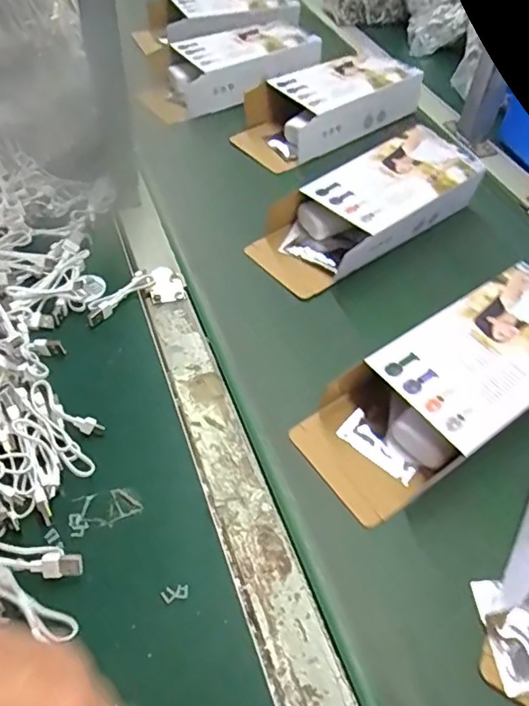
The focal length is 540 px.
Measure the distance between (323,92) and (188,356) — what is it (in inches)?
15.73

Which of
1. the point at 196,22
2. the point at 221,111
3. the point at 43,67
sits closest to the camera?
the point at 43,67

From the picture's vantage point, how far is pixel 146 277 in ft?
1.63

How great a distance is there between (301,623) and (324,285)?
11.58 inches

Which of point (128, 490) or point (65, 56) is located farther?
point (65, 56)

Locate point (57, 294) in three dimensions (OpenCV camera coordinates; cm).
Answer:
(-17.7, -5.0, 45.8)

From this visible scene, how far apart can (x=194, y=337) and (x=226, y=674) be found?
0.849ft

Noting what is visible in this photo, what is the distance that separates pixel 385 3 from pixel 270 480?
0.88m

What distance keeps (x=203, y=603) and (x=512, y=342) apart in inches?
11.60

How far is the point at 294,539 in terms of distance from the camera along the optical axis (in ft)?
1.18

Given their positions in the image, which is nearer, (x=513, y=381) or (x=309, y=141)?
(x=513, y=381)

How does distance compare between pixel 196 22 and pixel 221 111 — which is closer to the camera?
pixel 221 111

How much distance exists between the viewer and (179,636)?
0.32m

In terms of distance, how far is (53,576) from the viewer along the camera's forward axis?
12.67 inches

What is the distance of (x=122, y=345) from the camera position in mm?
446

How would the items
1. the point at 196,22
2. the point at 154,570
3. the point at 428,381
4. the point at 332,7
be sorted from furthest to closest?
the point at 332,7 > the point at 196,22 > the point at 428,381 > the point at 154,570

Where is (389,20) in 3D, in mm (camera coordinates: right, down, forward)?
(218, -578, 933)

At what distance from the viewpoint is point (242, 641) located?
31.4 cm

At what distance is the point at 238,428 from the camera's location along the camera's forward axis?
0.41 metres

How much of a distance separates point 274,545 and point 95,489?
128 mm

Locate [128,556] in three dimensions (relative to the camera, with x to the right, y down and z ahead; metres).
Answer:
(-0.087, 0.129, 0.341)

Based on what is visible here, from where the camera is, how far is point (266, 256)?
1.778 ft

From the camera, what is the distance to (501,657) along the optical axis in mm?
321
